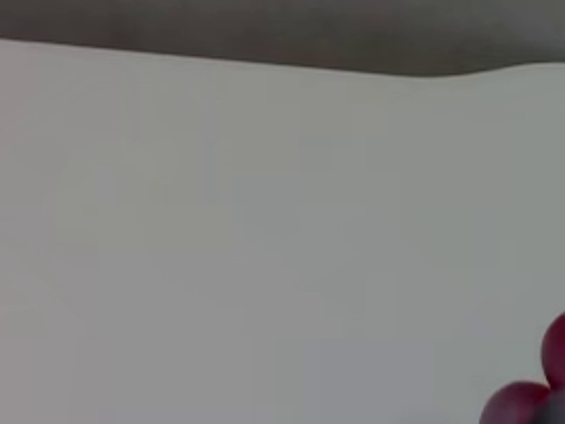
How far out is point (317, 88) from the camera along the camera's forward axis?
482mm

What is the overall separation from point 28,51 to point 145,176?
0.114 m

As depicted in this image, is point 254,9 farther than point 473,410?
Yes

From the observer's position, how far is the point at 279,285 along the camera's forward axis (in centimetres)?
37.5

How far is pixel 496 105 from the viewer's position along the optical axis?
18.32 inches

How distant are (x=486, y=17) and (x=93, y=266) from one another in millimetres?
194

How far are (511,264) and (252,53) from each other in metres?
0.187

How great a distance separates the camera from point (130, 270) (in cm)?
38.5

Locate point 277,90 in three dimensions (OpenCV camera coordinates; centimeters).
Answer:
(-0.2, -4.6, 48.2)

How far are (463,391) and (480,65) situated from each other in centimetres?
20.5

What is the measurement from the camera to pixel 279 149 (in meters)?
0.444

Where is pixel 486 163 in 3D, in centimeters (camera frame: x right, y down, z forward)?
(7.0, -1.7, 43.1)

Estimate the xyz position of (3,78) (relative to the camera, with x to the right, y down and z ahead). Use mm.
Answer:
(-107, -52, 497)

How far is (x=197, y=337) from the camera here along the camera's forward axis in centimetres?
35.6

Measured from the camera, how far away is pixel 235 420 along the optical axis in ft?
1.071

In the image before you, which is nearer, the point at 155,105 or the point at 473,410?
the point at 473,410

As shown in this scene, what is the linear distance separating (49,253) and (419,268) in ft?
0.371

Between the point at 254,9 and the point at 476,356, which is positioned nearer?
the point at 476,356

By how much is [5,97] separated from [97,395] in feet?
0.592

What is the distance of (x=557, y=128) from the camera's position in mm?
450

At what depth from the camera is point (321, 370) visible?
342 mm
